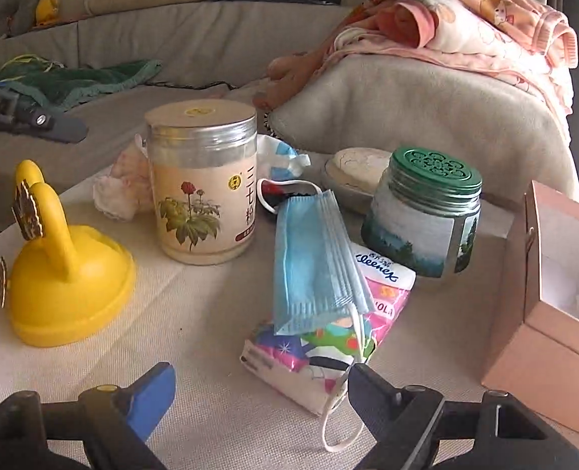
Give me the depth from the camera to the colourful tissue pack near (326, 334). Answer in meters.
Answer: The colourful tissue pack near (326, 334) sits about 0.175 meters away.
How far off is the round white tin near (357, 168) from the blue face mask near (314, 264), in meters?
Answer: 0.146 meters or so.
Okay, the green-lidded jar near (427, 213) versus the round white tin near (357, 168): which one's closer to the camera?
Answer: Pretty sure it's the green-lidded jar.
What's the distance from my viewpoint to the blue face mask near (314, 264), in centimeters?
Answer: Around 21.2 centimeters.
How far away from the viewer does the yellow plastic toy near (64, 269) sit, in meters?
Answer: About 0.174 meters.
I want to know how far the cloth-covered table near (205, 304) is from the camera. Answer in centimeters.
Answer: 22.8 centimeters from the camera.
